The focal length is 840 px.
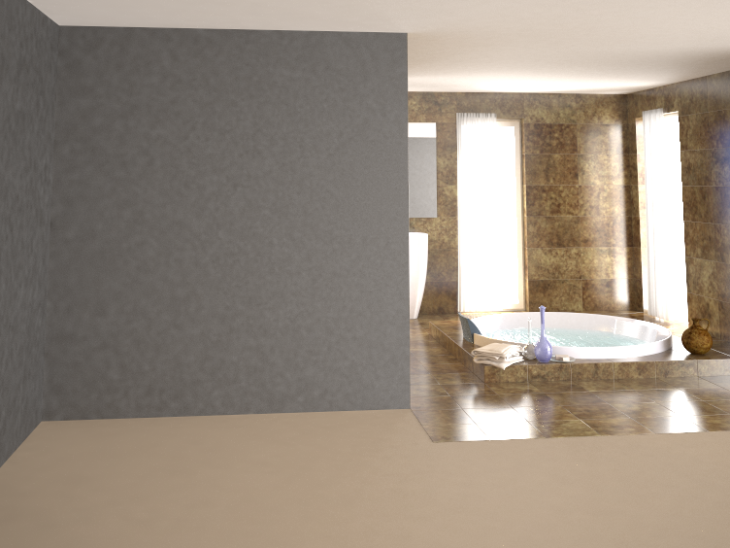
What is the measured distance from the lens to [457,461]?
15.9 ft

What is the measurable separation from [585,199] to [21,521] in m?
7.36

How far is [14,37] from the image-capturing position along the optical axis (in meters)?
4.33

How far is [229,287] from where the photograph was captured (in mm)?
5626

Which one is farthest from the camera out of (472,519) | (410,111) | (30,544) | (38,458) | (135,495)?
(410,111)

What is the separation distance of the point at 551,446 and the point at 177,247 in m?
2.57

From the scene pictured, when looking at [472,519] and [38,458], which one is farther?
[38,458]

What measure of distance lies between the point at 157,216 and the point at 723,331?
18.0 feet

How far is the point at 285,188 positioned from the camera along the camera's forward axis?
5604mm

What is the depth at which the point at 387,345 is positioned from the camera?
19.0ft

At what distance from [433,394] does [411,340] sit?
78.7 inches

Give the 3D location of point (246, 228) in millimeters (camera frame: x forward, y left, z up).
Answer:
(5598, 782, 297)

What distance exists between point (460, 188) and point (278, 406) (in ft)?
14.9

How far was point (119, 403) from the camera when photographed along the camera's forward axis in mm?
5621

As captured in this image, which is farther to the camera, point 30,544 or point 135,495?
point 135,495

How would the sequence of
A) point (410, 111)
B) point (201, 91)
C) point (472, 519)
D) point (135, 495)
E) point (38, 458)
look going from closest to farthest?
1. point (472, 519)
2. point (135, 495)
3. point (38, 458)
4. point (201, 91)
5. point (410, 111)

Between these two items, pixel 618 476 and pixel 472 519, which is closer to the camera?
pixel 472 519

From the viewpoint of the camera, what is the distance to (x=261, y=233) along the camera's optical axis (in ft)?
18.4

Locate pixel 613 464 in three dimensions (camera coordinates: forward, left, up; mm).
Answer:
(4785, -1310, -969)

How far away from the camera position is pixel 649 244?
9.47m

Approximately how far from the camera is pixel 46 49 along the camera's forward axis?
5.01m

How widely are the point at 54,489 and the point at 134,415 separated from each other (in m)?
1.23

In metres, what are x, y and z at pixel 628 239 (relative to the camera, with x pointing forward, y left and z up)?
(9.97, -3.07, 0.41)
